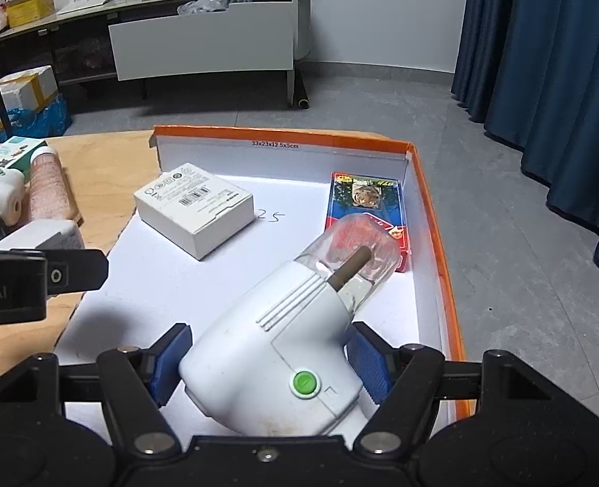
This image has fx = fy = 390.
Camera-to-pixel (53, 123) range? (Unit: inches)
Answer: I'd say 45.7 inches.
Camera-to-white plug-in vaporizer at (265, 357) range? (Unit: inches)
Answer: I'd say 4.1 inches.
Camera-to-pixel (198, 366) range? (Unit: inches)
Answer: I'd say 4.1 inches.
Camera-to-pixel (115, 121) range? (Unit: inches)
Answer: I'd say 50.9 inches.
